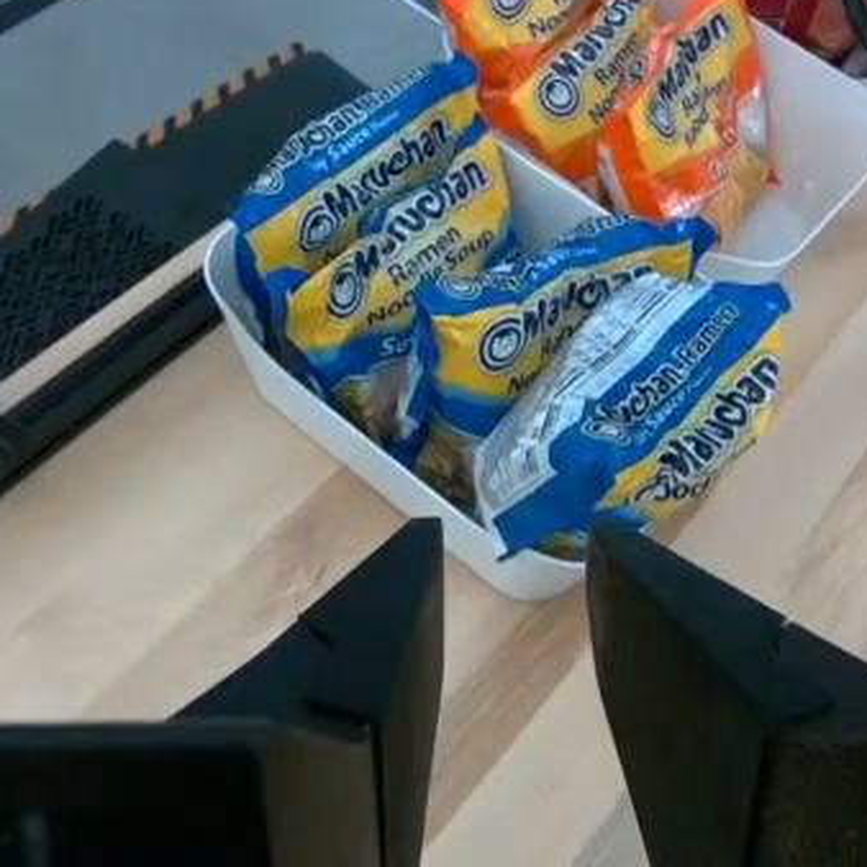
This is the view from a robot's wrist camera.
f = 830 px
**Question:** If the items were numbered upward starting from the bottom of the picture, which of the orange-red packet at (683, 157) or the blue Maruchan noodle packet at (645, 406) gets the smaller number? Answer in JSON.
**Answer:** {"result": "the blue Maruchan noodle packet"}

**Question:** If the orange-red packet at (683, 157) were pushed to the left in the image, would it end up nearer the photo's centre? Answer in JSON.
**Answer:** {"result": "yes"}

